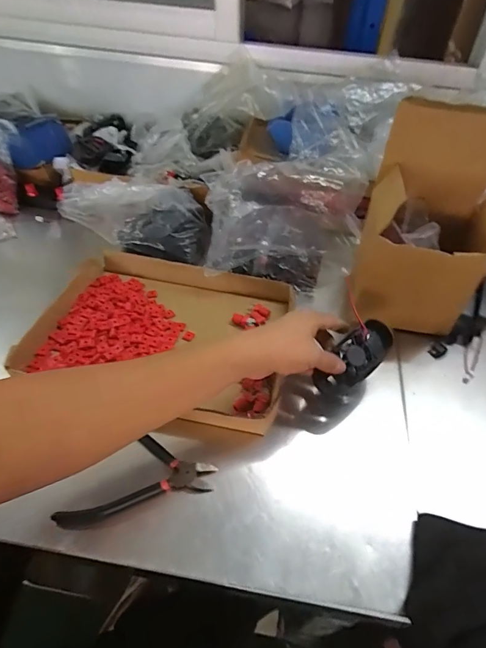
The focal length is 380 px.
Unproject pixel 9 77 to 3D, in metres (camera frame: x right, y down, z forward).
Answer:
(-0.533, -0.567, 0.891)

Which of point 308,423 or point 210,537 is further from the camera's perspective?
point 308,423

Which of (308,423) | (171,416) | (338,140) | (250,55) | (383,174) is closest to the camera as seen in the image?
(171,416)

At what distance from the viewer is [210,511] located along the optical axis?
38.5cm

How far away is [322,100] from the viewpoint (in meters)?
0.672

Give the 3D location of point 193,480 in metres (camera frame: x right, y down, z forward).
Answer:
(-0.048, 0.158, 0.394)

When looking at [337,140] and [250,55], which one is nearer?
[337,140]

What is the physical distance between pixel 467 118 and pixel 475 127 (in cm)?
1.6

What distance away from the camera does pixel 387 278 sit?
0.504 m

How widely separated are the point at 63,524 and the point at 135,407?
14.6 centimetres

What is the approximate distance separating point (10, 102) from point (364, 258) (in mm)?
860

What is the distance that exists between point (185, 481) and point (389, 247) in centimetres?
37.3

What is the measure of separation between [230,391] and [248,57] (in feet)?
2.172

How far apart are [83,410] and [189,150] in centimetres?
62.0

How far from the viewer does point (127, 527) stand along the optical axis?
372 millimetres

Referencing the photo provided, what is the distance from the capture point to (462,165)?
463mm

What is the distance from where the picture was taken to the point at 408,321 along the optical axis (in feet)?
1.743

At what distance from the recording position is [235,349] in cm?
35.2

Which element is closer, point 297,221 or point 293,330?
point 293,330

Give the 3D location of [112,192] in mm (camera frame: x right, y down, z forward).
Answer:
(-190, -194, 565)

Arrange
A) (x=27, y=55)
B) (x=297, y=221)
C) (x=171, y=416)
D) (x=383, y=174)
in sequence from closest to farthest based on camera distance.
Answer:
(x=171, y=416) → (x=383, y=174) → (x=297, y=221) → (x=27, y=55)

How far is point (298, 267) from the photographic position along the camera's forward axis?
0.584 meters

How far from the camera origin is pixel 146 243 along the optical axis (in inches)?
24.90
